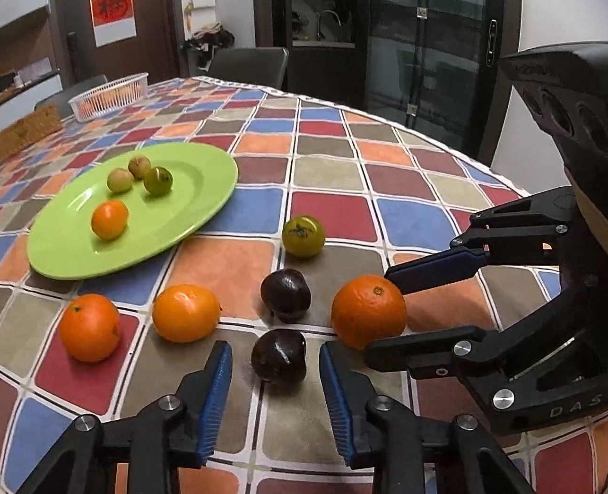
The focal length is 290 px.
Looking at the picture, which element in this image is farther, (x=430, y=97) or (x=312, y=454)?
(x=430, y=97)

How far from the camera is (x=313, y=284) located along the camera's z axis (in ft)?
0.597

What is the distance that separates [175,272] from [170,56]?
2.511 metres

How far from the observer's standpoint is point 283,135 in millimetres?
377

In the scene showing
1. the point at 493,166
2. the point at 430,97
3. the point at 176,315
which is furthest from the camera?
the point at 430,97

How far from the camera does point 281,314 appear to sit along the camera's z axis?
153 millimetres

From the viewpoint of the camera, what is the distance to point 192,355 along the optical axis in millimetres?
140

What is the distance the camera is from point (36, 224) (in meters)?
0.197

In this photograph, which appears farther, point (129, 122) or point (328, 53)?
point (328, 53)

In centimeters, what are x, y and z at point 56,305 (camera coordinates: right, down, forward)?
(-18.3, 3.9, 15.4)

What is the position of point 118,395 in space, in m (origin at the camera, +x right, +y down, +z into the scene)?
(-0.097, 0.078, 0.116)

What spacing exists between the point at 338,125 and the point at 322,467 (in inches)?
17.12

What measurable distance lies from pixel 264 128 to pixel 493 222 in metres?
0.346

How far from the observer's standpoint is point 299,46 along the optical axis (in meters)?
1.801

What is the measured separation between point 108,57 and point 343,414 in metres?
2.537

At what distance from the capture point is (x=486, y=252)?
0.130 m

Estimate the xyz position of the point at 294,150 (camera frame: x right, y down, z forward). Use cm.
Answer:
(-0.9, -11.7, 33.7)

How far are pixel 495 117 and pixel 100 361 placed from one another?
49.26 inches

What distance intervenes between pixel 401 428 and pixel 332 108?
53.2 centimetres

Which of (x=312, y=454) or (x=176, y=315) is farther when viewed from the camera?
(x=176, y=315)

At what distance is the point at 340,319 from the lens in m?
0.138

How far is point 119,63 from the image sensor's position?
5.185 feet

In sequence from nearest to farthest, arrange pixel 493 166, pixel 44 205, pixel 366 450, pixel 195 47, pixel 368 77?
pixel 366 450 → pixel 44 205 → pixel 493 166 → pixel 368 77 → pixel 195 47
